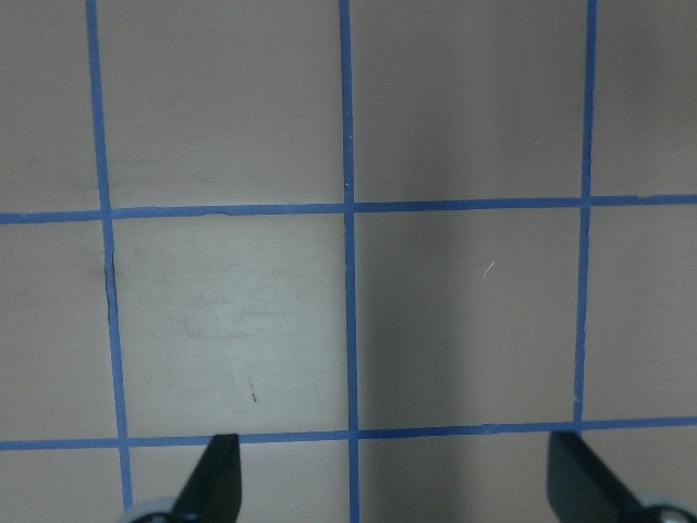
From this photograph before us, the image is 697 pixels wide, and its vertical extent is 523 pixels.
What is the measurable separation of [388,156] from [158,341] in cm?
30.0

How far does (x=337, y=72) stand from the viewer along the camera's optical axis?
491 millimetres

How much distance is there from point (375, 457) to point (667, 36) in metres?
0.521

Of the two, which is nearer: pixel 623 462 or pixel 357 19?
pixel 357 19

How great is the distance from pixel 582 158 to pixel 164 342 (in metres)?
0.463

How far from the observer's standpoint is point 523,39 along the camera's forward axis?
493mm

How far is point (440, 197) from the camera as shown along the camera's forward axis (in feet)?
1.667

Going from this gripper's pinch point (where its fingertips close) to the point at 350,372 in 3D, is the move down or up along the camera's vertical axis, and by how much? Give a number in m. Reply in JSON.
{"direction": "down", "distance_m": 0.058}

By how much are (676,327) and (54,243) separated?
646 millimetres

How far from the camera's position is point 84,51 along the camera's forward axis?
482mm

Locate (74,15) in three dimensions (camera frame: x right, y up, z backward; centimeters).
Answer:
(-26.6, 23.3, -47.8)

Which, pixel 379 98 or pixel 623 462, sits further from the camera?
pixel 623 462

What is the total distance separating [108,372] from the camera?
0.517 m

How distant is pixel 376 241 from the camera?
51.1 centimetres

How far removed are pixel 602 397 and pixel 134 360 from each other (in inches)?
19.42

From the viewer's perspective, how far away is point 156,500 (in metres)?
0.534

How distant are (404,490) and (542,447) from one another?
0.156 meters

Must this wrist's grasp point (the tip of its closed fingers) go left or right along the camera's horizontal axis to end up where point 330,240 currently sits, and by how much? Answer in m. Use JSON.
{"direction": "left", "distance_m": 0.035}

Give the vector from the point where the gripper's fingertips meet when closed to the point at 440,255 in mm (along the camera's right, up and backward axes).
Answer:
(77, 64, -354)

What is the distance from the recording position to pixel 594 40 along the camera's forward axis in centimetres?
49.5

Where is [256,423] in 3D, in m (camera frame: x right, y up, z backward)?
(-0.102, -0.171, -0.529)

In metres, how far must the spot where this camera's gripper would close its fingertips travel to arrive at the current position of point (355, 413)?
0.384

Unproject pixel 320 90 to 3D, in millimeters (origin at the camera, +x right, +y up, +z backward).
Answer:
(-32, 166, -493)

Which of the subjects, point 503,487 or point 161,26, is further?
point 503,487

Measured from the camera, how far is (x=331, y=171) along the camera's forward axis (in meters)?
0.502
